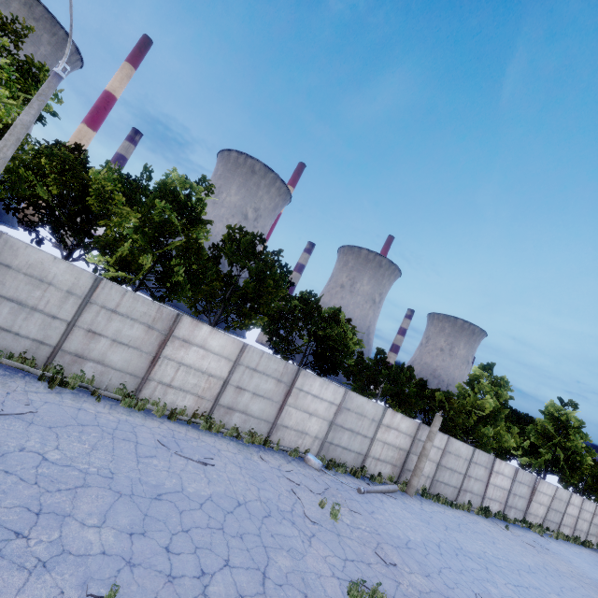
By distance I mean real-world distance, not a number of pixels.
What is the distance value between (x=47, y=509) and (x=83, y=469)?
1.42m

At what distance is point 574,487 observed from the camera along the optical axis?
36344mm

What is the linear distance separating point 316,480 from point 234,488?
4.66 m

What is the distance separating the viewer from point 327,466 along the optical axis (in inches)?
560

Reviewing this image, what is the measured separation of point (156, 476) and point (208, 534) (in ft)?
6.89

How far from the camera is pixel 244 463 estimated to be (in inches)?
425

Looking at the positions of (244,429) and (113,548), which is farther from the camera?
(244,429)

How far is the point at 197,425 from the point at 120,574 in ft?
23.9

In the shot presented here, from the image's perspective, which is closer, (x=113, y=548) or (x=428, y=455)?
(x=113, y=548)

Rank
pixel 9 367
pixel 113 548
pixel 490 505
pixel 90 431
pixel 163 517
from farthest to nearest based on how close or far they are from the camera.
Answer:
pixel 490 505, pixel 9 367, pixel 90 431, pixel 163 517, pixel 113 548

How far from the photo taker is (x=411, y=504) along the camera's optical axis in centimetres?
1527

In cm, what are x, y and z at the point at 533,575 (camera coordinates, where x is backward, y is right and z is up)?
(-1379, 1084, -1273)

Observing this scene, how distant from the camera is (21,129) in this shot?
8.34 meters

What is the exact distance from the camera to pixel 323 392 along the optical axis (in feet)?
49.3

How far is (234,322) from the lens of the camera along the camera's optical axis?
16.2m

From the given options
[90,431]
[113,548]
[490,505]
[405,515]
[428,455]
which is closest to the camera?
[113,548]

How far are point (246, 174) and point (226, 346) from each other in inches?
2997

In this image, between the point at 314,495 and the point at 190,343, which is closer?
the point at 314,495

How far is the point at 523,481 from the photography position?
22.9 metres

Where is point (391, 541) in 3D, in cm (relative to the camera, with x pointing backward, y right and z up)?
(-1040, 320, -843)

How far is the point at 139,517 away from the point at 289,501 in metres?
5.05

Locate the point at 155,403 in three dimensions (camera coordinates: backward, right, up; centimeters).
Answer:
(-1175, -564, -409)

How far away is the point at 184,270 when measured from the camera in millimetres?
15266
